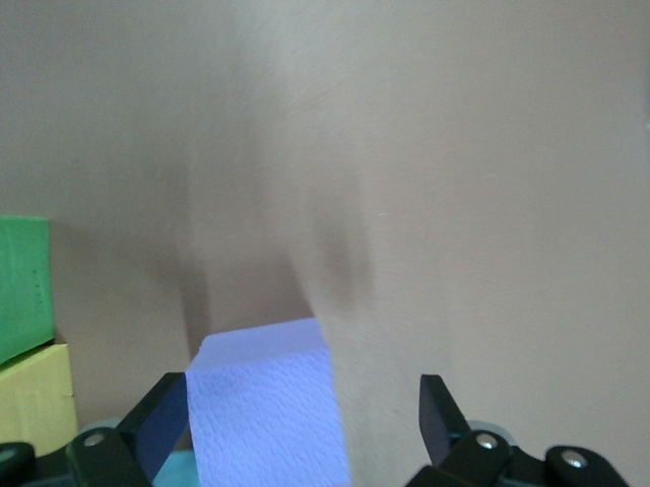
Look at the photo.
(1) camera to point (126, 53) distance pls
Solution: roughly 200 millimeters
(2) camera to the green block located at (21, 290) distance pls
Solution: roughly 178 millimeters
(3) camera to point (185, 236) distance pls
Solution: roughly 209 millimeters
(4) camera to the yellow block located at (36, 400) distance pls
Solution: roughly 176 millimeters
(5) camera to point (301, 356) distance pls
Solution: roughly 153 millimeters
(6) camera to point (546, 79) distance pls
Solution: roughly 234 millimeters
